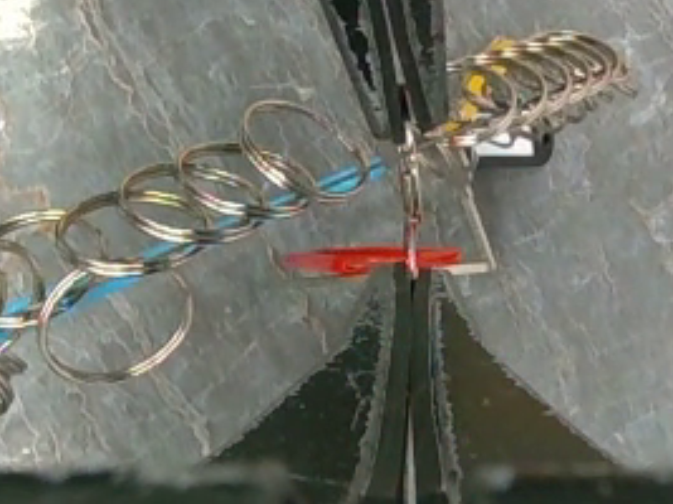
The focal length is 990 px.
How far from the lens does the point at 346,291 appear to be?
318 mm

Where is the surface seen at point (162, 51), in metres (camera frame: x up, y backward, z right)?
(0.062, -0.307, -0.053)

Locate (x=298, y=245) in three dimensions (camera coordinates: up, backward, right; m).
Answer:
(0.002, -0.315, -0.011)

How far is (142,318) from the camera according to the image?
11.94 inches

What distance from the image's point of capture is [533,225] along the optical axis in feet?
1.096

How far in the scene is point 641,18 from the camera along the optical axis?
34.7 centimetres

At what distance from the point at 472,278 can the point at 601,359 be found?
0.055 metres

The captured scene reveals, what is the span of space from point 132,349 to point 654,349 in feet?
0.579

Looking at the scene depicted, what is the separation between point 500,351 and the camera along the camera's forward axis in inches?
12.99

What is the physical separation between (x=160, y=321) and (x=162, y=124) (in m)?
0.060

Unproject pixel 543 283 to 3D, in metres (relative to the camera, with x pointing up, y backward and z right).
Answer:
(-0.010, -0.334, 0.071)

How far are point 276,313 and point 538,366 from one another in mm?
91

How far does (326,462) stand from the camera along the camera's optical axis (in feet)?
0.270

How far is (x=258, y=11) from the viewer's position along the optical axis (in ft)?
1.030

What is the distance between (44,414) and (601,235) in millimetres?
188

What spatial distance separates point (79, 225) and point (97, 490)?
26.7 cm

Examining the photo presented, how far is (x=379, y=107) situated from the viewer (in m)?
0.144

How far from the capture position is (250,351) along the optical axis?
31.0cm
